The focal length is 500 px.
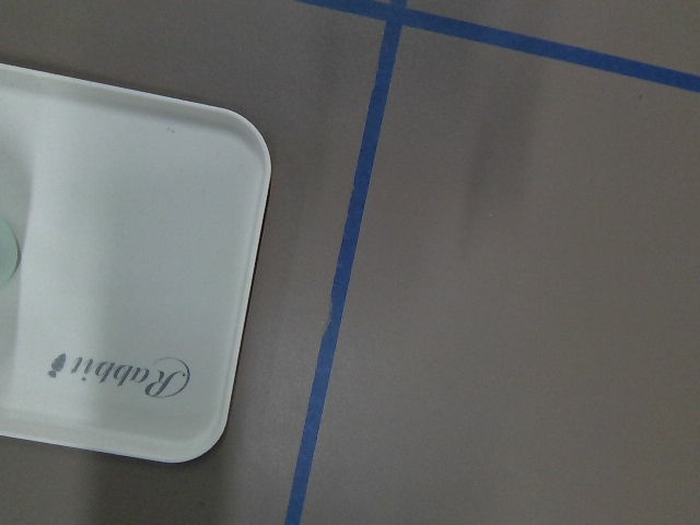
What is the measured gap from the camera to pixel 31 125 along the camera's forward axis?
306mm

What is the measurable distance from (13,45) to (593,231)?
381 millimetres

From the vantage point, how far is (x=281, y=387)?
1.094 ft

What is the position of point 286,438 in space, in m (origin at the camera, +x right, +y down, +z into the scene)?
(-0.043, 0.119, 0.337)

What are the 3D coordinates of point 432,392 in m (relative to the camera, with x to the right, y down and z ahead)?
(0.055, 0.088, 0.339)

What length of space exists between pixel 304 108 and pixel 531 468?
286 mm

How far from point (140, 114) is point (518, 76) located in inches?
9.33

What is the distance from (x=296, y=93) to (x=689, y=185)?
263mm

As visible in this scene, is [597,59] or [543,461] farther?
[543,461]

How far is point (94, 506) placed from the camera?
1.101ft

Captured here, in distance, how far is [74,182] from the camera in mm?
312

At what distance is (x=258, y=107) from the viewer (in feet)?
1.03

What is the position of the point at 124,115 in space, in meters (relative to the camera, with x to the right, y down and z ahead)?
(-0.138, -0.089, 0.308)

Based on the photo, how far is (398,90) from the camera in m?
0.32

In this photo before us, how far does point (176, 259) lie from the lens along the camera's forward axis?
0.32 meters

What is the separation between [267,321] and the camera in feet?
1.08

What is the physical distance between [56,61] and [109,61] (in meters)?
0.03

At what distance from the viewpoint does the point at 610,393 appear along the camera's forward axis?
13.59 inches

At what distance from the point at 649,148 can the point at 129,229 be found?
0.34m
